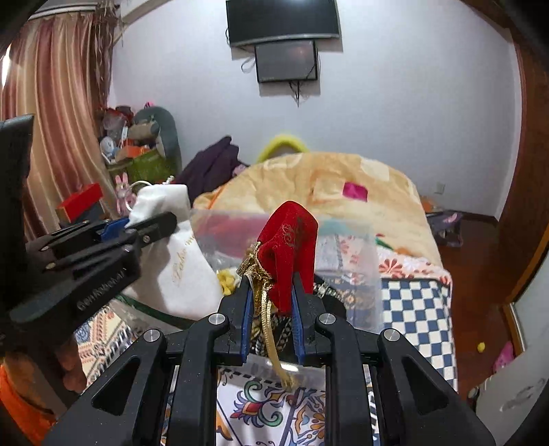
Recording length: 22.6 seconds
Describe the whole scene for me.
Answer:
A black gripper reaches into a bedroom-like space, with a piece of red fabric just beyond its jaws. Below it is a clear plastic bin holding assorted items, set on patterned cloth, with a crumpled cream blanket behind. Pale walls, a wall-mounted screen and a curtain on the left fill the background.
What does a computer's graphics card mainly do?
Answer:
A graphics card mainly renders images and video so they can be shown on a display.
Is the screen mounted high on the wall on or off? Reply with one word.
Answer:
Off
Could you tell me how far apart the bed seen at [417, 305] and the beige blanket seen at [308, 185] really are? Measure in cm.
Answer:
55.5
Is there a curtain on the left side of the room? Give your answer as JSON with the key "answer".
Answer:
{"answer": "yes"}
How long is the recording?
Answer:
The recording is 22.6 seconds long.
What's the distance from my viewpoint to the beige blanket seen at [308, 185]? Measure in cm.
Answer:
69.0
